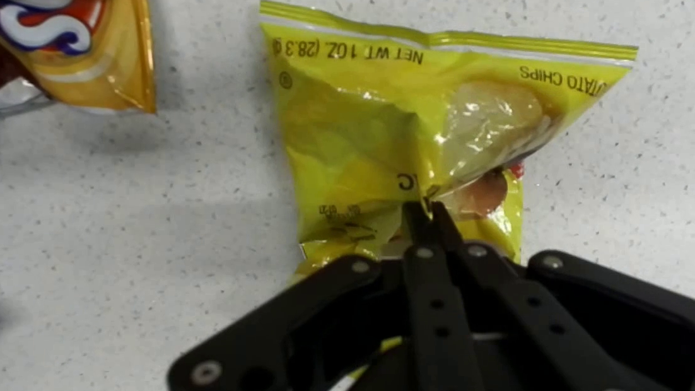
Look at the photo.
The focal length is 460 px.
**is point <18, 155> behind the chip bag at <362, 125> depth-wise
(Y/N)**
Y

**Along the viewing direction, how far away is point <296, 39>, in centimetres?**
roughly 15.0 centimetres

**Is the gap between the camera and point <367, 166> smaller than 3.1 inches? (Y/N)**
N

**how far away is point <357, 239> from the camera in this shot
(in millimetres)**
roughly 176 millimetres

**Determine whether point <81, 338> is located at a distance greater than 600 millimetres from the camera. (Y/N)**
N

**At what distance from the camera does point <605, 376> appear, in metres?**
roughly 0.076 metres

